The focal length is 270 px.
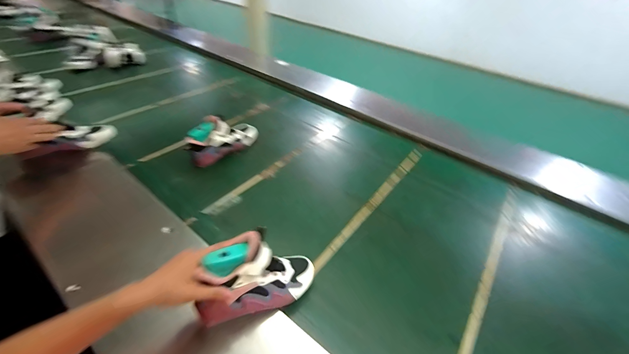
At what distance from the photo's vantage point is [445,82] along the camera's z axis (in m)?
2.414

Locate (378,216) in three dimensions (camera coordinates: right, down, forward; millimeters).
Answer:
(178, 109, 763)

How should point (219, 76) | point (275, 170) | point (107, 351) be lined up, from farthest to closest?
point (219, 76) > point (275, 170) > point (107, 351)

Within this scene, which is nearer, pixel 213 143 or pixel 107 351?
pixel 107 351

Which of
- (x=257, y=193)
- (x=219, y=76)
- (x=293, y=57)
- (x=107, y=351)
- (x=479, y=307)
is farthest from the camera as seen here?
(x=293, y=57)

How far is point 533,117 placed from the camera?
2.066 meters

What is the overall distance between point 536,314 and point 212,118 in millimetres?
1032

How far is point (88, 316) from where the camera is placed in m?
0.359

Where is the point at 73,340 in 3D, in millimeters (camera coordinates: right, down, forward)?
(-307, 209, 348)

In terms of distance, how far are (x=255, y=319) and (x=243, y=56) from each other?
196.3 centimetres

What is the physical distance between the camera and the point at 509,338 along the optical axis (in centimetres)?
71.3

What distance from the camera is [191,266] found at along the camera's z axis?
419 millimetres

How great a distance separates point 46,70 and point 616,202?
2767 millimetres

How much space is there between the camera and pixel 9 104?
710 millimetres

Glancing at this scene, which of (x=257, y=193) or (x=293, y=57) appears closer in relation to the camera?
(x=257, y=193)

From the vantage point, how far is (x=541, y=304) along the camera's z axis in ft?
2.399

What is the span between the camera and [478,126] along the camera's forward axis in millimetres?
2176

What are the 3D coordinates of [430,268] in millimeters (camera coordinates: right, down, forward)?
(279, 221, 662)

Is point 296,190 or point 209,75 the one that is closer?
point 296,190

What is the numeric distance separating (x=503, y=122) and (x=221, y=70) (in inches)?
80.80

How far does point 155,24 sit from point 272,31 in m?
0.881

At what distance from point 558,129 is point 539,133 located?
13.2 cm

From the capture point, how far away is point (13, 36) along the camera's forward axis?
1.524 m
